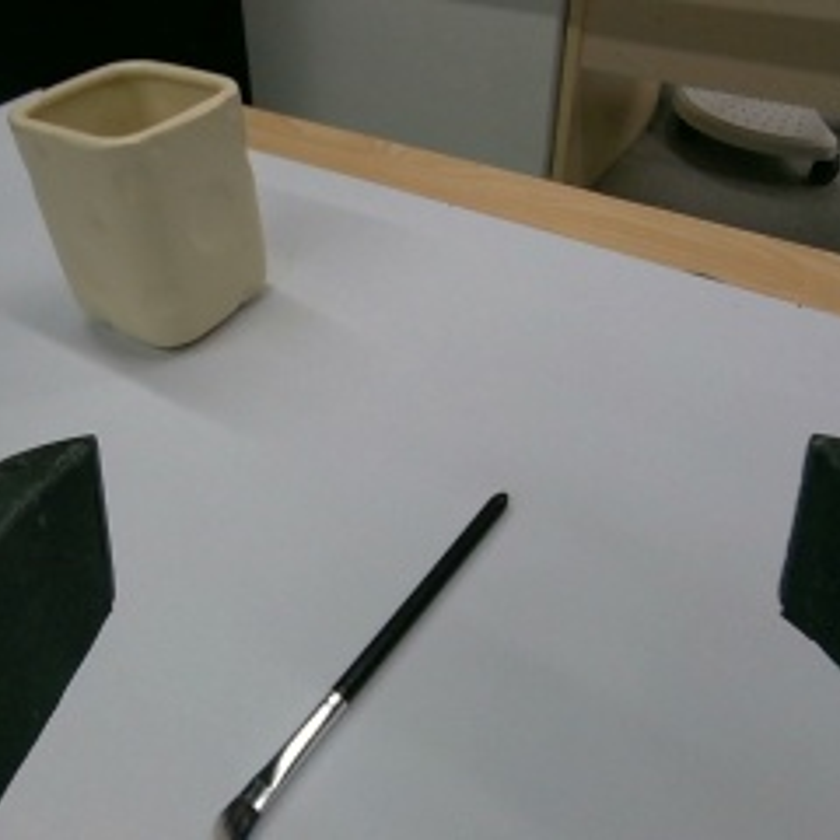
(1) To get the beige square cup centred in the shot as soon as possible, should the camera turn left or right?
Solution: left
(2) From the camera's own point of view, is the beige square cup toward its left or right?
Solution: left
